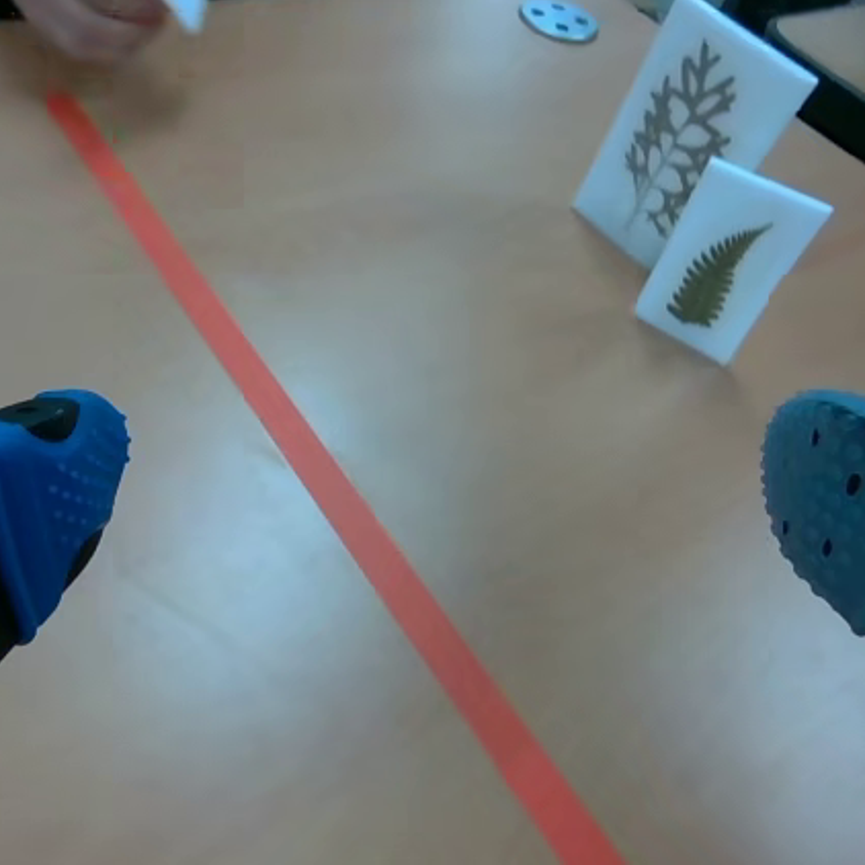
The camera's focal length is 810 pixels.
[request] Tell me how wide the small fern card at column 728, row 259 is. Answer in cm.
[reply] 6.2 cm
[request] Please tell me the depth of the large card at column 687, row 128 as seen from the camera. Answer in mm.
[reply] 466 mm
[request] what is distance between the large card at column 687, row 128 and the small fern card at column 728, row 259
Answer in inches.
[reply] 3.3 in
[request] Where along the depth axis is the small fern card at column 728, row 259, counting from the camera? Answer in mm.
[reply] 442 mm
